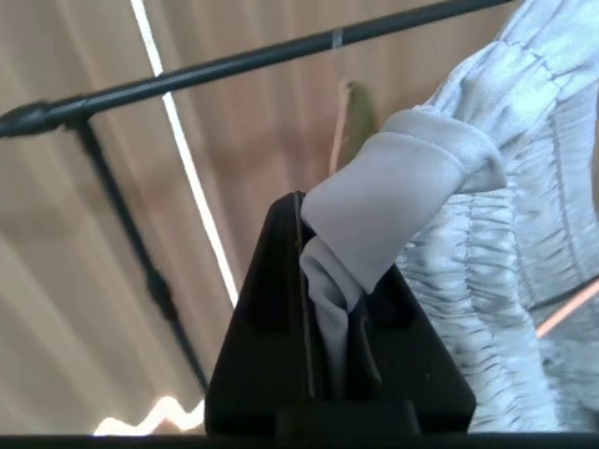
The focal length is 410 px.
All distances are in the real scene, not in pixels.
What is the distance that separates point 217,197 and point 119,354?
509mm

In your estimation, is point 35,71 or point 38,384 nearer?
point 35,71

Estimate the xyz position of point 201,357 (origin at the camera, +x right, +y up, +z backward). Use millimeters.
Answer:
(-260, -350, -1057)

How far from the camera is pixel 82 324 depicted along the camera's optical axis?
0.898 meters

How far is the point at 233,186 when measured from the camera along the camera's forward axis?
0.797 meters

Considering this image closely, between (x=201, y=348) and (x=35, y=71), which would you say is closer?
(x=35, y=71)

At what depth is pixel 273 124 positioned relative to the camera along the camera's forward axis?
757 millimetres

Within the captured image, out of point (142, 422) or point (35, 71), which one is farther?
point (142, 422)

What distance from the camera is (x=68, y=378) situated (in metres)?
0.983

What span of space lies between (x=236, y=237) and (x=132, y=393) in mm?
585

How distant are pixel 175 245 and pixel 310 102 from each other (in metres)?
0.394

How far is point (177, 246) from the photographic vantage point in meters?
0.836

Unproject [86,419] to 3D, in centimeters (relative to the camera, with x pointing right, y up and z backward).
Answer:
(-59.6, -54.6, -109.9)

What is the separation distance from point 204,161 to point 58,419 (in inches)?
34.63

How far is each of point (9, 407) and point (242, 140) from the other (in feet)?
3.011

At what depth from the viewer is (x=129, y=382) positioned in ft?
3.451

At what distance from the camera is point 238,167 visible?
0.777m

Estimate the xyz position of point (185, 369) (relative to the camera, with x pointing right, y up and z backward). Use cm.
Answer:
(-31.3, -39.6, -108.9)

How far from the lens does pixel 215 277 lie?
35.85 inches

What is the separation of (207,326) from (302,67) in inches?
25.31

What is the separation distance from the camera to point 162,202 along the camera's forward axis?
2.526ft
